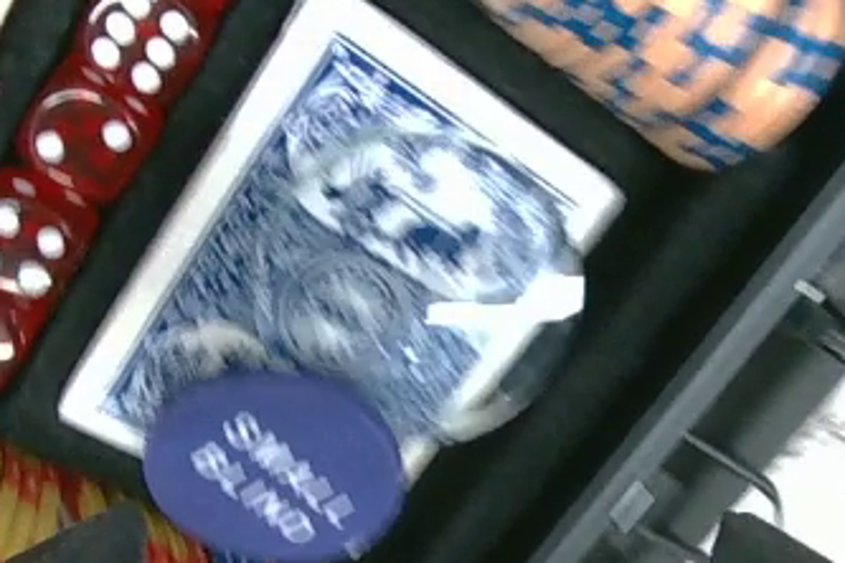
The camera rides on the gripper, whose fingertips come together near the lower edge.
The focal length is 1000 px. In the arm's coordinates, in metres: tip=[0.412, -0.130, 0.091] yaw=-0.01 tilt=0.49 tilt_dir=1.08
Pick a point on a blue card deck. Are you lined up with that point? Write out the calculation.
Blue card deck: pixel (348, 211)
Where the gripper would land: (386, 435)
Offset right in the image ≈ -0.003 m
Offset up in the image ≈ 0.039 m
Image right, in the arm's axes = (cos(yaw), sin(yaw)) = (cos(-0.01), sin(-0.01)) = (1.000, -0.010)
Image up, in the arm's axes = (-sin(yaw), cos(yaw)) = (0.010, 1.000)
Move = offset right × image right + offset up × image up = -0.003 × (1.000, -0.010) + 0.039 × (0.010, 1.000) = (-0.003, 0.039) m
Target = tip + move = (0.412, -0.130) + (-0.003, 0.039) = (0.409, -0.091) m
Length of the move = √((-0.003)² + 0.039²) = 0.039 m
Lined up (within 0.02 m)? 0.039 ≥ 0.02, so no
